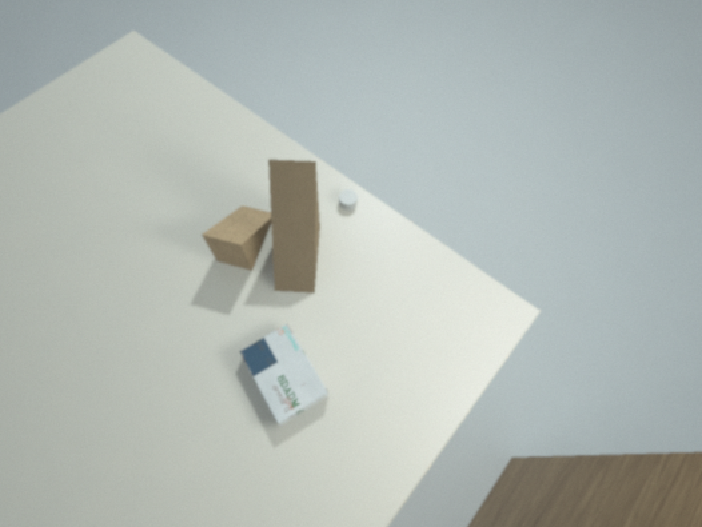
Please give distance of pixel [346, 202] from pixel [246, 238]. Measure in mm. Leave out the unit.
179
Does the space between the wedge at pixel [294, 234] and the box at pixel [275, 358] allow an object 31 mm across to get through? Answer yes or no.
Yes.
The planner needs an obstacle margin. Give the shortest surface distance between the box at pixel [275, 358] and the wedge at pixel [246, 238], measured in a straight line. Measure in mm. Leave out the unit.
111
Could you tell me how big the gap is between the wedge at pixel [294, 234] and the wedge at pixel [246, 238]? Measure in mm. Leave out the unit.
19
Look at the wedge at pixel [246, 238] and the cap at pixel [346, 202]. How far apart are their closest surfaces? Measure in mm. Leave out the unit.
105
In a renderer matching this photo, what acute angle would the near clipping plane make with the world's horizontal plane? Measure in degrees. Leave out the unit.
27
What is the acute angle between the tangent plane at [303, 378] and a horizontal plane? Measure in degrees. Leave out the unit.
0
